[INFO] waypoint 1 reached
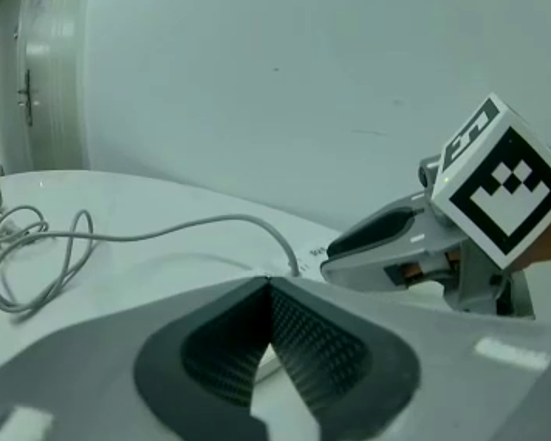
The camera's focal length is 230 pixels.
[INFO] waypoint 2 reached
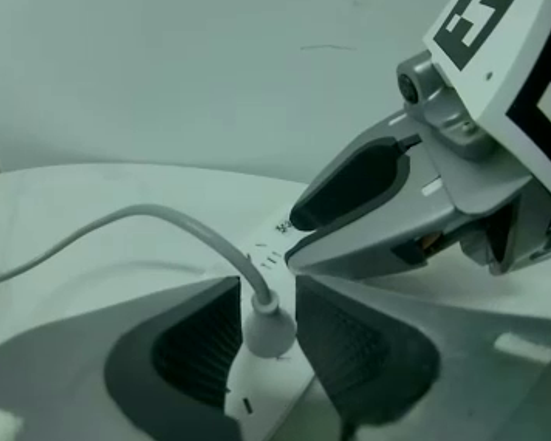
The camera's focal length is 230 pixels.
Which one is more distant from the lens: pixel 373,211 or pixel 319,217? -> pixel 319,217
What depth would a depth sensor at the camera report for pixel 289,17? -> approximately 0.190 m
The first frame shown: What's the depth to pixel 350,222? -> approximately 0.400 m
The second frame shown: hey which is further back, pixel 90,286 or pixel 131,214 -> pixel 131,214
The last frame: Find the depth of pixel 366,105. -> approximately 0.247 m
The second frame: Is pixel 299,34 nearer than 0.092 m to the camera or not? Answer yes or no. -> no
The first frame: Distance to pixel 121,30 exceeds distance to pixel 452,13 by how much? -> approximately 0.201 m
